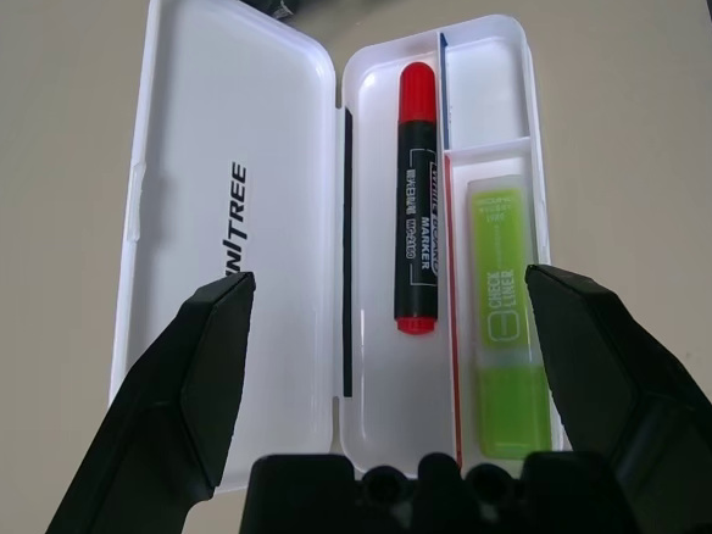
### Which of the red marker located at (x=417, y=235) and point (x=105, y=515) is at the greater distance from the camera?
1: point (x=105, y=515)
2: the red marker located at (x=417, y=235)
2

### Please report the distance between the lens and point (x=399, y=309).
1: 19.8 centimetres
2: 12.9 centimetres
1

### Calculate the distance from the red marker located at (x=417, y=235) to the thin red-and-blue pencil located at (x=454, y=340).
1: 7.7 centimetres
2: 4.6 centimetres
2

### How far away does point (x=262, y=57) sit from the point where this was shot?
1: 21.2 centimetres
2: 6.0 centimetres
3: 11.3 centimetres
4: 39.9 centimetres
1

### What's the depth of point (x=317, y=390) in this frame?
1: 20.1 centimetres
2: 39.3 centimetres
1

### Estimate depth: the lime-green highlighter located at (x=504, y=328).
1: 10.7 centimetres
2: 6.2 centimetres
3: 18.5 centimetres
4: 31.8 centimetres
3

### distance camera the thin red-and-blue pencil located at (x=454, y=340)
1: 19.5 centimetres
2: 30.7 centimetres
1

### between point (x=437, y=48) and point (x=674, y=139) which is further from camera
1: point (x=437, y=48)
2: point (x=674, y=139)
1

